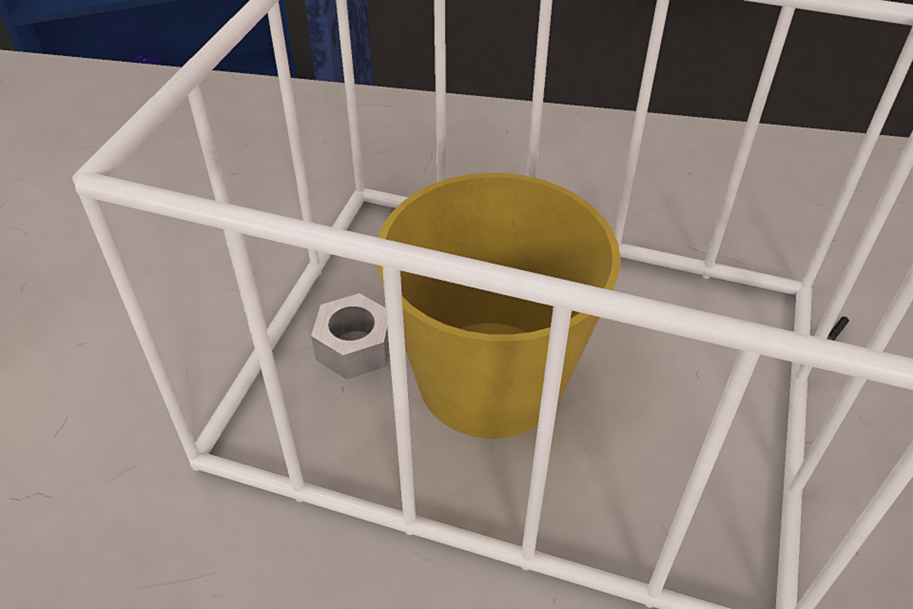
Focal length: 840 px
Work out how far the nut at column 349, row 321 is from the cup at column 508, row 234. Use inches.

That's roughly 3.3 inches.

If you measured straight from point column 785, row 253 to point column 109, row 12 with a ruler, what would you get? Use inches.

Best guess: 80.0 inches.

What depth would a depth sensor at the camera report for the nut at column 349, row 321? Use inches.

Somewhere near 15.2 inches.

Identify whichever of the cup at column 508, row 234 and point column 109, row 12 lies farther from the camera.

It's point column 109, row 12.

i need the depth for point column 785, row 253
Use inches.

16.9 inches from the camera.

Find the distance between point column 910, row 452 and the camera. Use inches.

It's 8.2 inches away.

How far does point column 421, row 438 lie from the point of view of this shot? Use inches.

Point column 421, row 438 sits about 13.9 inches away.

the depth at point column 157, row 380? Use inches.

It's roughly 11.7 inches from the lens.

